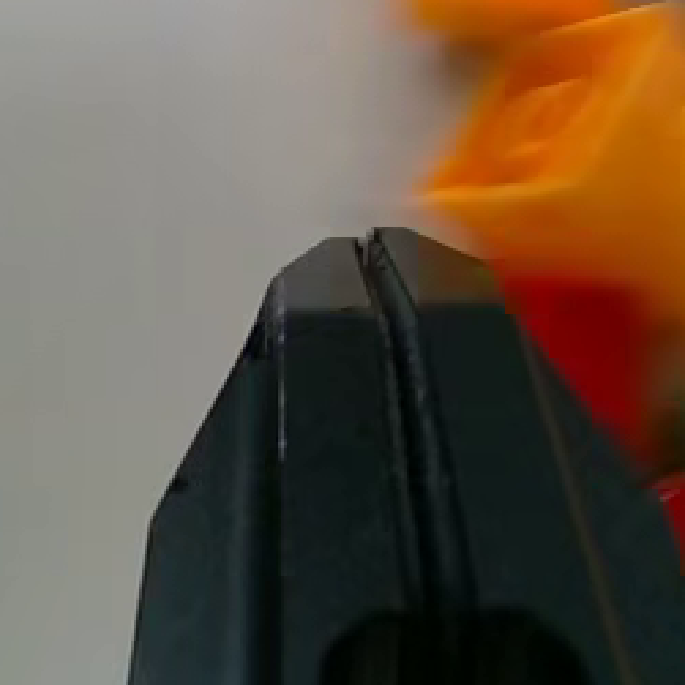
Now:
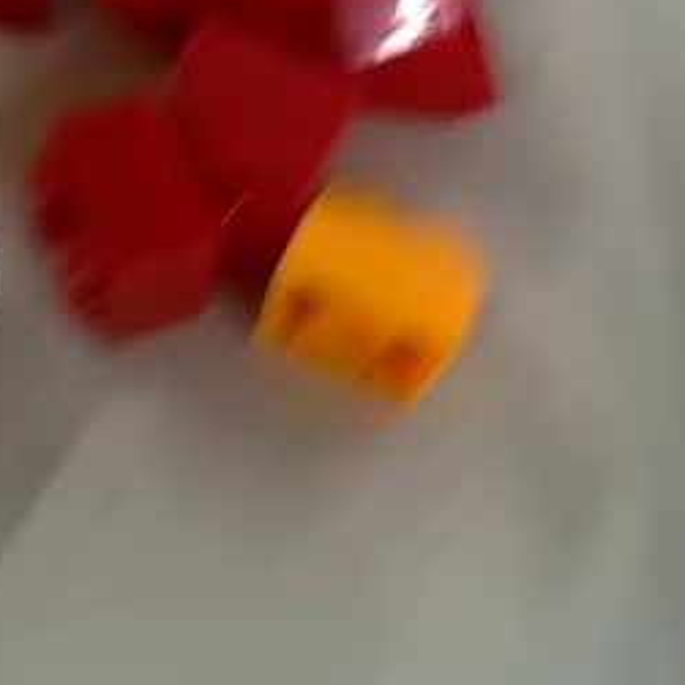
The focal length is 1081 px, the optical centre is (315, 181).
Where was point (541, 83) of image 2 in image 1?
out of view
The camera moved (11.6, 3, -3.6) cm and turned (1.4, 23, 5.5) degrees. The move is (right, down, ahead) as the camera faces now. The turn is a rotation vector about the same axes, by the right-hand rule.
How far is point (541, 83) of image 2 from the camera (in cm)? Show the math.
Same point in image 1: out of view, so can't triangulate
Estimated depth ≈ 19.1 cm
